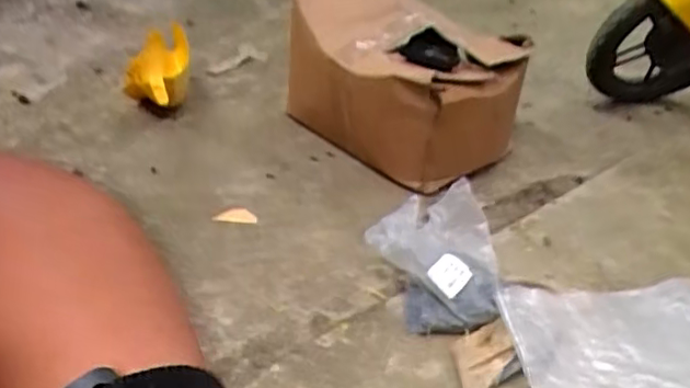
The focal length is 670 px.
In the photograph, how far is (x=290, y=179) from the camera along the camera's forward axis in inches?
50.28

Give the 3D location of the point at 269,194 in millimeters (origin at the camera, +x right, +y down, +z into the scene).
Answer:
(-137, 1, 1223)

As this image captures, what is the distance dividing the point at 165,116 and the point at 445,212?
0.740 m

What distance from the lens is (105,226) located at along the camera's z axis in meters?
0.260

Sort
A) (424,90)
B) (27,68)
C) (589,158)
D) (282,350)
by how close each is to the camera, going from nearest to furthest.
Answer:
(282,350) < (424,90) < (589,158) < (27,68)

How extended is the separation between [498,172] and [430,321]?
1.421ft

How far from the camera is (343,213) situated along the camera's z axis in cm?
117.4

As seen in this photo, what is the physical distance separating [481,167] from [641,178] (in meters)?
0.305

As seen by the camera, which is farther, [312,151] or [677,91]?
[677,91]

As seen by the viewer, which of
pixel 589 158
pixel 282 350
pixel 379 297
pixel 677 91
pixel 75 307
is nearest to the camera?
pixel 75 307

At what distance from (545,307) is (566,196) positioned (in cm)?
33.9

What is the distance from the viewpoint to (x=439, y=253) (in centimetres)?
98.6

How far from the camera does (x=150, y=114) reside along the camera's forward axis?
150.6 centimetres

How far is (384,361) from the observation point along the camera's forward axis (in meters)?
0.896

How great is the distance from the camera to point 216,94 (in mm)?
1763

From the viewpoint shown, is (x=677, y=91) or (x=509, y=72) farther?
(x=677, y=91)

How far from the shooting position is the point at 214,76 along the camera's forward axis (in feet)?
5.682

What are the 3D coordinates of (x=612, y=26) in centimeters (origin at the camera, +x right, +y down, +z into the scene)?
(55.3, -34.5, 138.6)

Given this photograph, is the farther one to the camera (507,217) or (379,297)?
(507,217)

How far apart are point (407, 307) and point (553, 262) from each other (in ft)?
0.915

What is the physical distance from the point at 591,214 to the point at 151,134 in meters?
0.926

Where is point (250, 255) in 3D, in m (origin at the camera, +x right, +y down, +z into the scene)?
(-0.152, 0.100, 1.080)

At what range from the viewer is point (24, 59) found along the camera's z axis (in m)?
1.763
